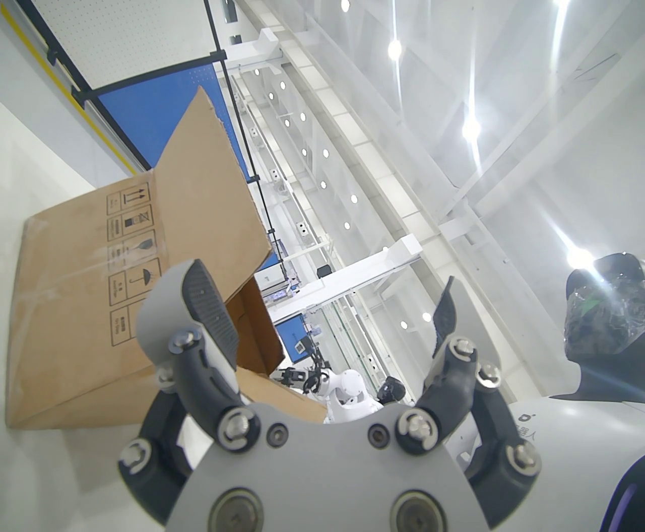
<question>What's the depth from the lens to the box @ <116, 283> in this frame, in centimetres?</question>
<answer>20.8 centimetres</answer>
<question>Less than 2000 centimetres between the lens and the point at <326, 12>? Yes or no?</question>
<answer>yes</answer>
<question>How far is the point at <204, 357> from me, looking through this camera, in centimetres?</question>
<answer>7.7 centimetres</answer>
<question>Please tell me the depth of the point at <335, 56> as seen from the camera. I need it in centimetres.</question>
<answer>743.4 centimetres</answer>
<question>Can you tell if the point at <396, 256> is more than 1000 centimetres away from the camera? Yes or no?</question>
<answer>no</answer>
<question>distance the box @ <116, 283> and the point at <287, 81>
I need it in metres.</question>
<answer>10.018 metres</answer>
